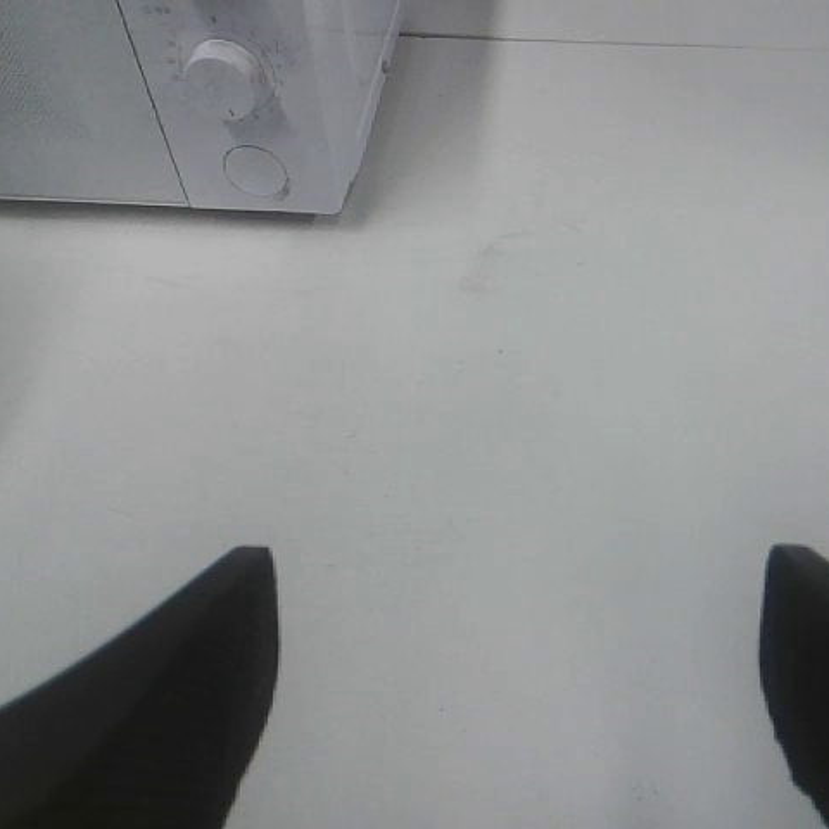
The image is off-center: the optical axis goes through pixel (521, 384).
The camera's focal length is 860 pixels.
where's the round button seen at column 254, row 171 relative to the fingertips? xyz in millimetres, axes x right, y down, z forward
-154, -152, 379
